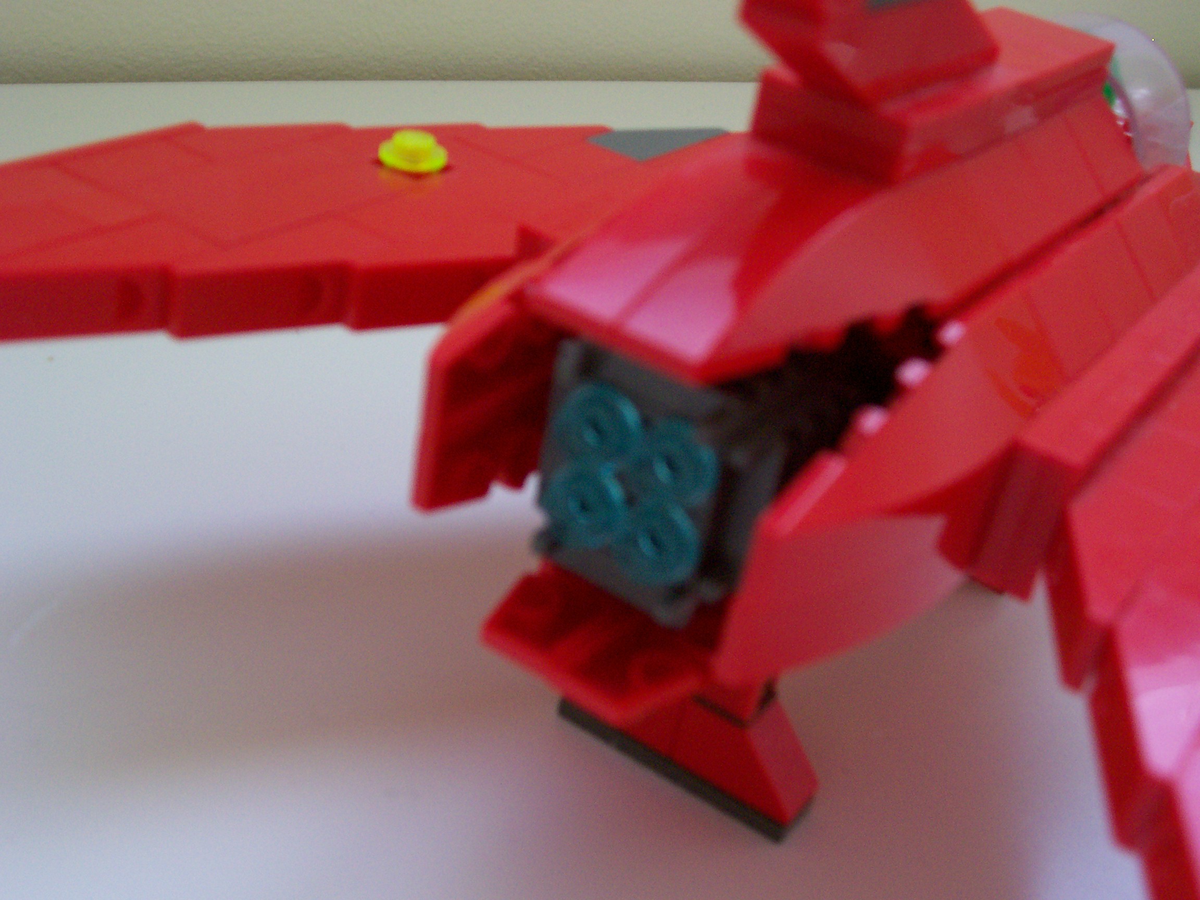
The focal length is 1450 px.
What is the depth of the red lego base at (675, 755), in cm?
17.7
